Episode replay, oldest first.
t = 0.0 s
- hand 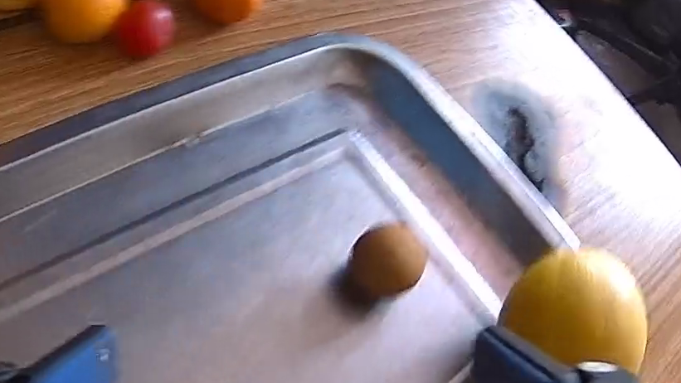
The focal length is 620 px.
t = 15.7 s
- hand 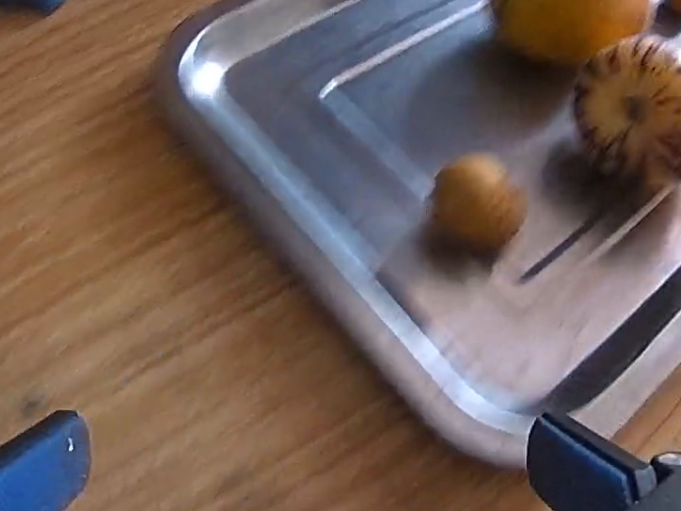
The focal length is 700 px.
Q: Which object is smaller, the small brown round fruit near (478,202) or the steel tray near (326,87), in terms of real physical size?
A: The small brown round fruit.
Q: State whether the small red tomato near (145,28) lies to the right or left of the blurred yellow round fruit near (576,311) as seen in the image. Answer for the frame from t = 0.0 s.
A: Left.
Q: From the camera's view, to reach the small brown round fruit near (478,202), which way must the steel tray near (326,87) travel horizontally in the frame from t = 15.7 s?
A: Right.
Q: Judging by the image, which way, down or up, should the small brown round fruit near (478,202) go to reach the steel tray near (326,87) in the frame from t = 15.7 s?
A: Up.
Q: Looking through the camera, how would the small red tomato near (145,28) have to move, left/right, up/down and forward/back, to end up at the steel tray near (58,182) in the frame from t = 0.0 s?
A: Left by 21mm / down by 65mm / back by 40mm.
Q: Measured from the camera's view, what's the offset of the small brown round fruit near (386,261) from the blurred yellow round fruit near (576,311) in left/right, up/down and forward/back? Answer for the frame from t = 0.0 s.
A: Left by 62mm / up by 15mm / forward by 24mm.
